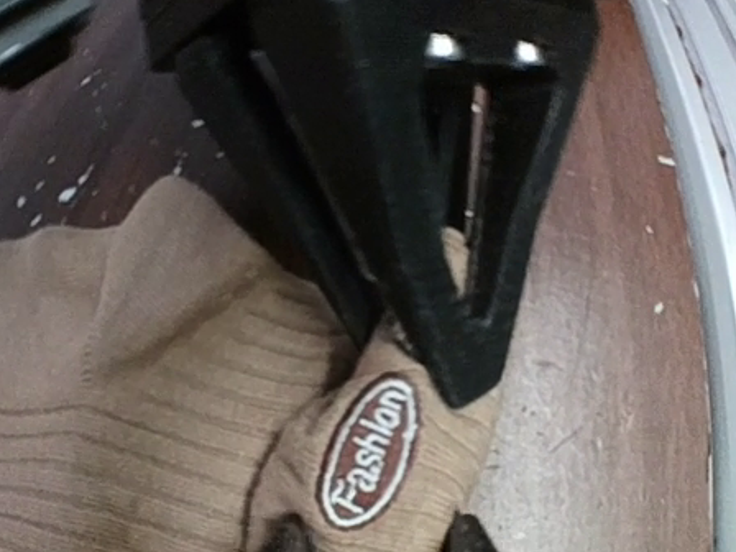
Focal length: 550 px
- Estimate where the ribbed light-tan fabric sock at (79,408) is relative to the camera in 3D, returning x, y, z in metres with axes x right, y down, z forward.
= [-0.068, 0.035, 0.112]
- What are the camera-frame x, y, z coordinates of the small dark oval label, in metres? The axes are x right, y down, z forward.
= [0.000, 0.031, 0.086]
